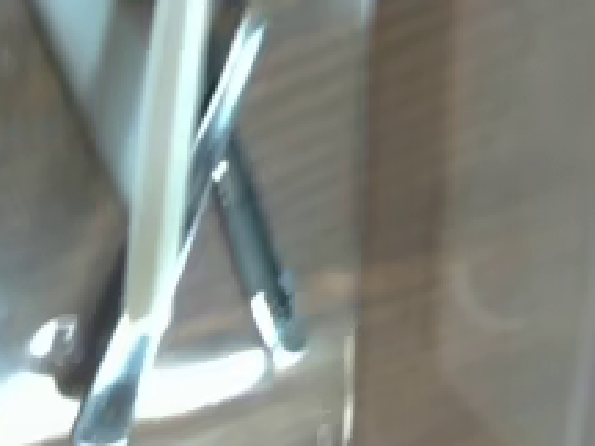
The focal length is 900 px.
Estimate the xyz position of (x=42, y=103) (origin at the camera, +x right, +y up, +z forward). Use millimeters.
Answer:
(-56, 26, 200)

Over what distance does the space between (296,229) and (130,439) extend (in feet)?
0.234

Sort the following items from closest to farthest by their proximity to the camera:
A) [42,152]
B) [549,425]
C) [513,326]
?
[42,152] → [513,326] → [549,425]

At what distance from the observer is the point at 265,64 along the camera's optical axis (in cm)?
21.9

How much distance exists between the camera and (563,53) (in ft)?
0.846

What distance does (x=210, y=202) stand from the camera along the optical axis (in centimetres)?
22.7

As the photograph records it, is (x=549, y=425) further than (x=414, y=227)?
Yes

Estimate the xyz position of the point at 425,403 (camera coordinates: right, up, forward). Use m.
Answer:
(0.042, -0.058, 0.288)

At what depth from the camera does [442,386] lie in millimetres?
289

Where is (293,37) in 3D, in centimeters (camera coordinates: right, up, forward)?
(-0.1, 4.6, 22.0)

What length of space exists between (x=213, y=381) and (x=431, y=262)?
0.237ft

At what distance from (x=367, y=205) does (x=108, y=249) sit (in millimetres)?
72

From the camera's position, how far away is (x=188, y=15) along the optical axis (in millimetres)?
203

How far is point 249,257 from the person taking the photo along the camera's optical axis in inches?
9.40

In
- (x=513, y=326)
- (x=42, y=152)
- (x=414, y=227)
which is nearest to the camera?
(x=42, y=152)

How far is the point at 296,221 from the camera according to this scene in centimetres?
24.1

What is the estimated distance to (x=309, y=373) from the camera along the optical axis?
0.862 feet

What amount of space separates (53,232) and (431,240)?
108 millimetres

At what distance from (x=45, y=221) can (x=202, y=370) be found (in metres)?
0.062

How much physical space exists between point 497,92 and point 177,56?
0.097 m

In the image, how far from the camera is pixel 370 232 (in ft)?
0.829

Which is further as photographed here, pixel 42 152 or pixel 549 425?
pixel 549 425

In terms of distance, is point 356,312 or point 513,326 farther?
point 513,326
